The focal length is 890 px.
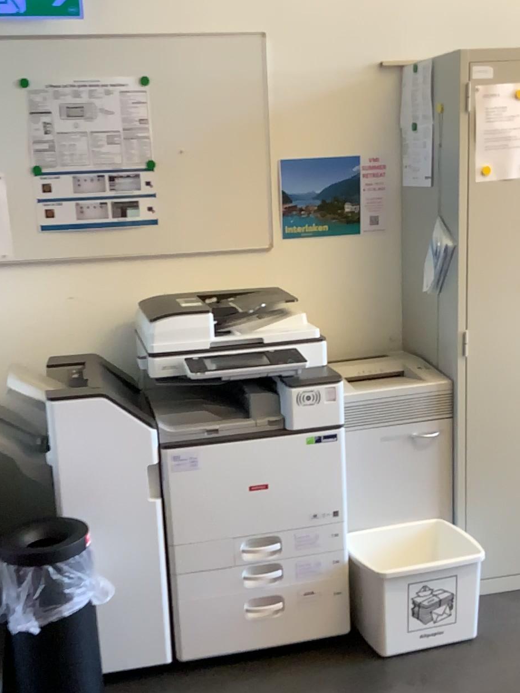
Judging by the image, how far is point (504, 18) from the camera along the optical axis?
11.0ft

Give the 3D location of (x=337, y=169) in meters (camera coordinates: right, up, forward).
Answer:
(0.29, 0.66, 3.33)

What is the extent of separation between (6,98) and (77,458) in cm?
127

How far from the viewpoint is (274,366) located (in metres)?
2.80

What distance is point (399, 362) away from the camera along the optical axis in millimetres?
3398

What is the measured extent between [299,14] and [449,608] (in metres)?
2.12

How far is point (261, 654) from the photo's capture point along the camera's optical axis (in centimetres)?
287

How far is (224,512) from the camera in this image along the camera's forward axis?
2.75 m

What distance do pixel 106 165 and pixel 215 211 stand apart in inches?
16.5

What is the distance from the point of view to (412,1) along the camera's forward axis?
328cm

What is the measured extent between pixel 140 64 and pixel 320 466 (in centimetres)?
151

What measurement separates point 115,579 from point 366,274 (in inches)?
59.1

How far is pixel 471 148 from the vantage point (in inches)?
113

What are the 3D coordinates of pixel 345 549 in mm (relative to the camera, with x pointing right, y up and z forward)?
(280, -668, 2880)

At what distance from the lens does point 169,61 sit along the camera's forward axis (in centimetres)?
311

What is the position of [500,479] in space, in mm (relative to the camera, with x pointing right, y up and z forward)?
(865, -478, 3169)

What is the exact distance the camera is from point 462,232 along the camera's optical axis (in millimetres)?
2935

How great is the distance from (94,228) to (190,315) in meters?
0.56
